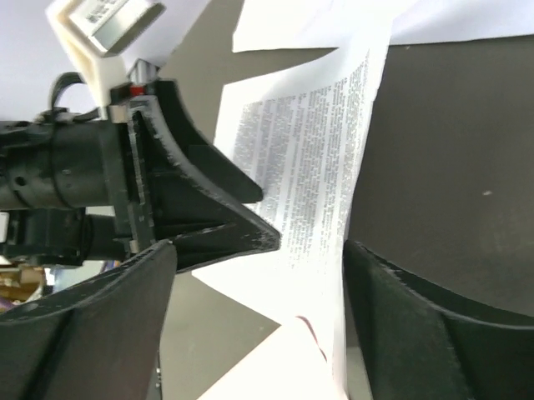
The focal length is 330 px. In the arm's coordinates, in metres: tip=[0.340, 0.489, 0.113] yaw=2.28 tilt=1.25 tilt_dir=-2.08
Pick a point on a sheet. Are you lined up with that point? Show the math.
Sheet: at (292, 125)
Where the gripper would land, going straight down: (359, 256)
Offset right in the image ≈ -0.053 m
Offset up in the image ≈ 0.110 m
Image right, in the arm's axes = (cos(yaw), sin(yaw)) = (cos(2.28), sin(2.28)) = (-0.651, 0.759)
Image up, in the arm's axes = (-sin(yaw), cos(yaw)) = (-0.759, -0.651)
Move = offset right * image right + offset up * image up = -0.053 * (-0.651, 0.759) + 0.110 * (-0.759, -0.651) = (-0.049, -0.112) m
New position = tip + move = (0.340, 0.489) + (-0.049, -0.112) = (0.291, 0.377) m
Distance to move = sqrt((-0.049)^2 + (-0.112)^2) = 0.122 m
Lined up (within 0.02 m)? 0.122 >= 0.02, so no
